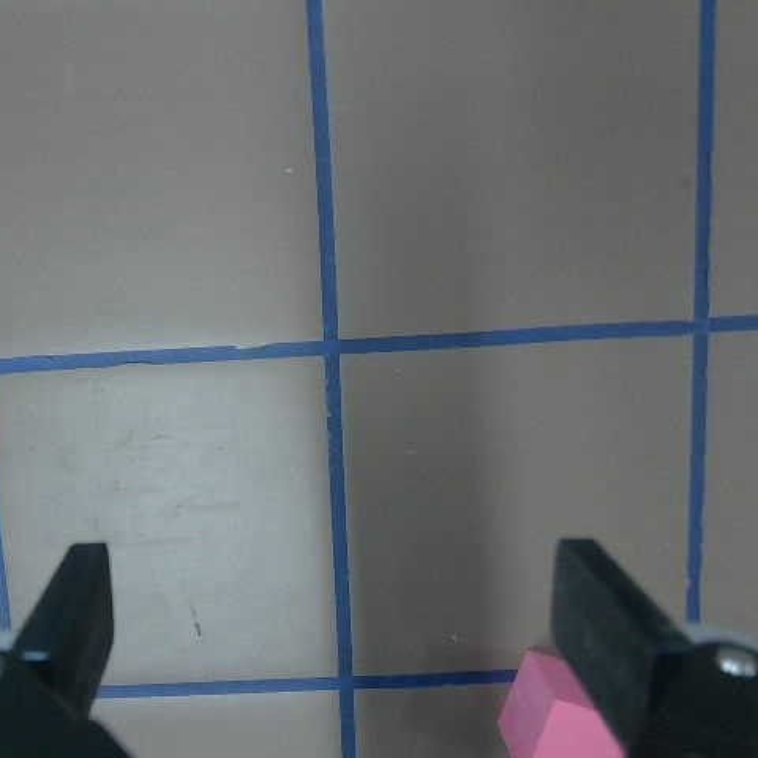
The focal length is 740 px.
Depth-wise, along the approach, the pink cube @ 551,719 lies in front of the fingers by 25.2 centimeters.
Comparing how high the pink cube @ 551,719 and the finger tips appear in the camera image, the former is lower.
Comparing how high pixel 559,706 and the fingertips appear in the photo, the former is lower.
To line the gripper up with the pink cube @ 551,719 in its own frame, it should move 14.9 centimeters to the right and 22.6 centimeters down.
